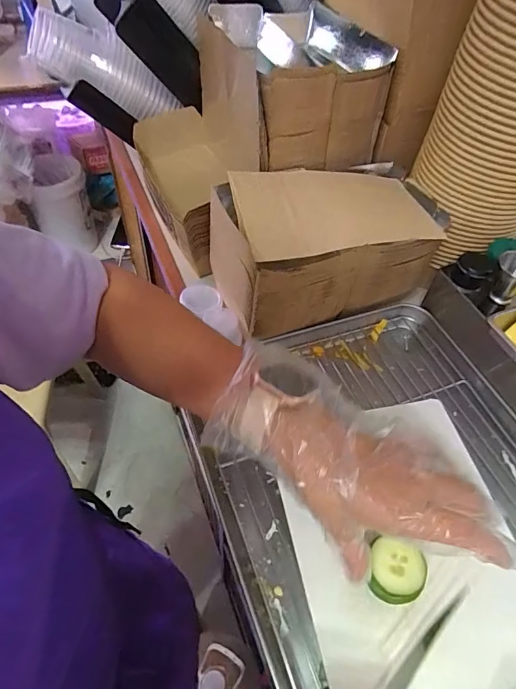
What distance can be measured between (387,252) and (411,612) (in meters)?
0.310

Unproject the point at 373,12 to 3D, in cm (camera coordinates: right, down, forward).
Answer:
(15.5, -44.3, 56.9)

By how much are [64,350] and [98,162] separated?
1.049 m

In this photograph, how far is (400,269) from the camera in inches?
18.04

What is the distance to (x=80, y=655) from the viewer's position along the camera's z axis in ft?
0.839

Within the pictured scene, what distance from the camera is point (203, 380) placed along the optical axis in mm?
300

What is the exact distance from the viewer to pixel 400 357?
0.486 meters

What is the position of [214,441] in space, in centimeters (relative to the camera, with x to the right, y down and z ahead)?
(-2.8, 6.3, 27.7)

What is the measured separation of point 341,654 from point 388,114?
0.507m

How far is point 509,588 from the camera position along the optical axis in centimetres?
33.8

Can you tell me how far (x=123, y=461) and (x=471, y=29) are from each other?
1282 mm

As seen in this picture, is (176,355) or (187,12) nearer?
(176,355)

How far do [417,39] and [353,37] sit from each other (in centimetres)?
8.3

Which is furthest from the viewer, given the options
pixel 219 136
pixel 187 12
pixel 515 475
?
pixel 219 136

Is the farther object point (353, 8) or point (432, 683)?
point (353, 8)

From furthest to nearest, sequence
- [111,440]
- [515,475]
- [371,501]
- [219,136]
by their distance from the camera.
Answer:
[111,440], [219,136], [515,475], [371,501]

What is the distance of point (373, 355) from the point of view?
490 mm

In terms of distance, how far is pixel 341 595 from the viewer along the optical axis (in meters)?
0.327

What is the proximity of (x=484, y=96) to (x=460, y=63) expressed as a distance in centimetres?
4.1

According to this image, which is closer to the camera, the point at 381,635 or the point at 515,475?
the point at 381,635

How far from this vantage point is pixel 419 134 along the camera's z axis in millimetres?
507

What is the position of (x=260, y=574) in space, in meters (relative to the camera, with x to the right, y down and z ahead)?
(0.002, 0.185, 0.343)

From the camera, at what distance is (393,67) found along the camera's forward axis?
0.425 m
